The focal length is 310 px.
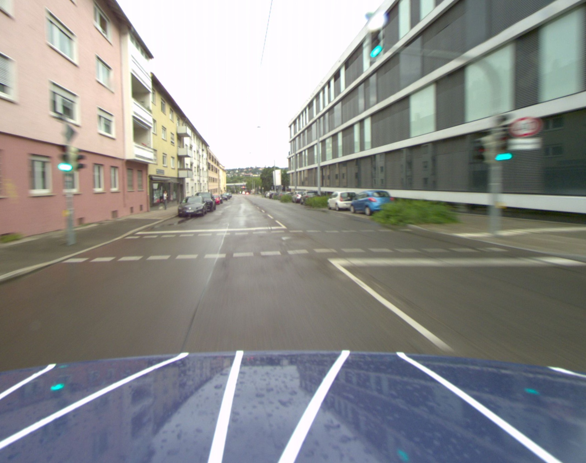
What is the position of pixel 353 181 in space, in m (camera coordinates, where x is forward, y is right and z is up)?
(34.78, 6.15, 5.51)

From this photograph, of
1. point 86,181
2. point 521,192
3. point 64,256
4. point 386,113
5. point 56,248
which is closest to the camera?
point 64,256

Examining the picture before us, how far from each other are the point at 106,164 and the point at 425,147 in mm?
19554

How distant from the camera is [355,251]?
29.2ft

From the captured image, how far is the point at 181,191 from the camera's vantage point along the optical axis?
36.7m

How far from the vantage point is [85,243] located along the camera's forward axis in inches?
393

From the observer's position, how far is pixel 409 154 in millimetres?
23405

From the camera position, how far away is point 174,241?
1087 cm

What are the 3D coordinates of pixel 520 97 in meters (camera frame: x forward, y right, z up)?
(14.59, 9.45, 5.78)

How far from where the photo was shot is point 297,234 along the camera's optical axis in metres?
12.3

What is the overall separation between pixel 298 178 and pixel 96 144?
53.8 meters

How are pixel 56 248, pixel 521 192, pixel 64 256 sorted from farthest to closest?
1. pixel 521 192
2. pixel 56 248
3. pixel 64 256

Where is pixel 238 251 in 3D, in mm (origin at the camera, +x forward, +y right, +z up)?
(8943, -1635, -557)

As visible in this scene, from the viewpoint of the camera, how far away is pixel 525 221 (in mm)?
15173

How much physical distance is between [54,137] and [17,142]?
1.95 m

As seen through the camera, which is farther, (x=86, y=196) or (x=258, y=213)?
(x=258, y=213)

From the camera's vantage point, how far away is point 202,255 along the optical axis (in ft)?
27.5

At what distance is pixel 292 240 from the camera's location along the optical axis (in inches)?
426

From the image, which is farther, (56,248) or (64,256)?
(56,248)

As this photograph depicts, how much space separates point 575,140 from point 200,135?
52.0 m

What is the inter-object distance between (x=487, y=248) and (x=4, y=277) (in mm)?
12061

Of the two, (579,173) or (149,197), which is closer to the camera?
(579,173)

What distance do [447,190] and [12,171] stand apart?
21086 millimetres
